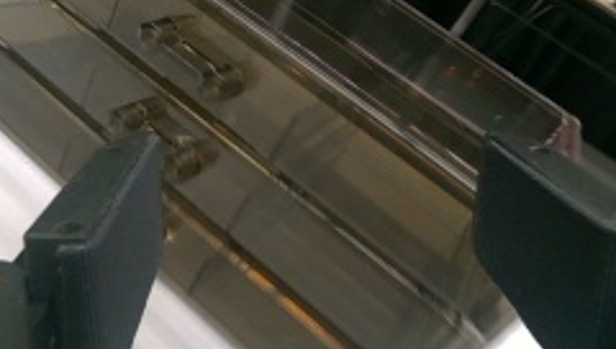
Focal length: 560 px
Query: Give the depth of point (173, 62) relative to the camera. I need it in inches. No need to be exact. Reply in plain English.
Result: Maybe 7in.
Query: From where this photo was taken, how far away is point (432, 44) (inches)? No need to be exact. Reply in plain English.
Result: Roughly 11in.
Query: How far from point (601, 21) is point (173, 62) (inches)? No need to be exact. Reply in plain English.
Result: That's roughly 41in.
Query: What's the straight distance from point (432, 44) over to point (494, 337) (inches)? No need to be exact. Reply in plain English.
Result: I get 6in.
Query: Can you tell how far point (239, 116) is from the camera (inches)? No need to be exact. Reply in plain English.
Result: I'd say 7in.
